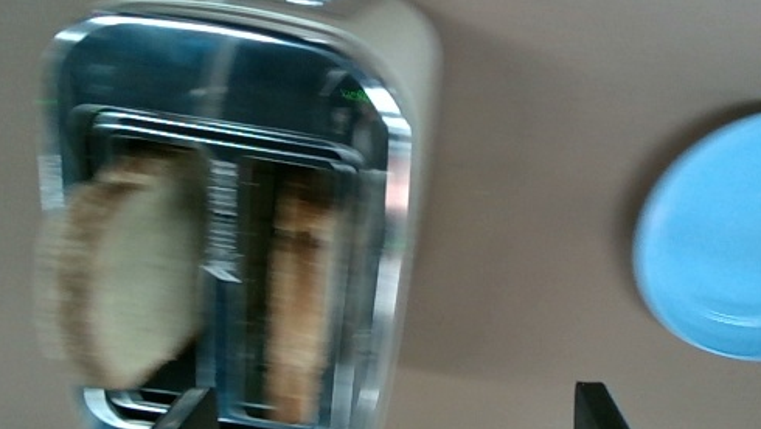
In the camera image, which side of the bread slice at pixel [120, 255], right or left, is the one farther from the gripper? left
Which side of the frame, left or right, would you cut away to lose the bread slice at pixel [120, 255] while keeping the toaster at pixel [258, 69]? left
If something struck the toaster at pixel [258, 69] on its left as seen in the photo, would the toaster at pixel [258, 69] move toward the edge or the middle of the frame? the middle
